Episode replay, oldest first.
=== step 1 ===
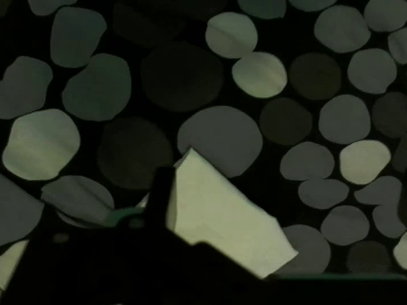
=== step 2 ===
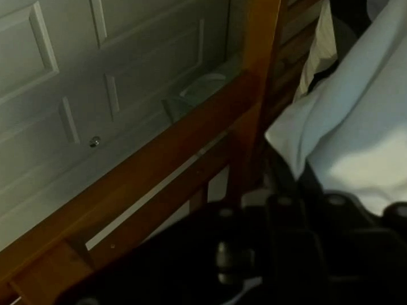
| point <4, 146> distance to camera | 141.6 cm. |
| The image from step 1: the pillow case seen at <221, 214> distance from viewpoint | 44.5 cm. |
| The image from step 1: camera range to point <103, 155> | 42.4 cm. |
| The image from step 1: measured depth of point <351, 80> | 41.5 cm. |
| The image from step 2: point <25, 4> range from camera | 119.0 cm. |
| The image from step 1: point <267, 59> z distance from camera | 41.0 cm. |
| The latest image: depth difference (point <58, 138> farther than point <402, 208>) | 146.1 cm. |
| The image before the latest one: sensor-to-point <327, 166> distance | 44.0 cm. |
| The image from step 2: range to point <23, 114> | 139.9 cm. |
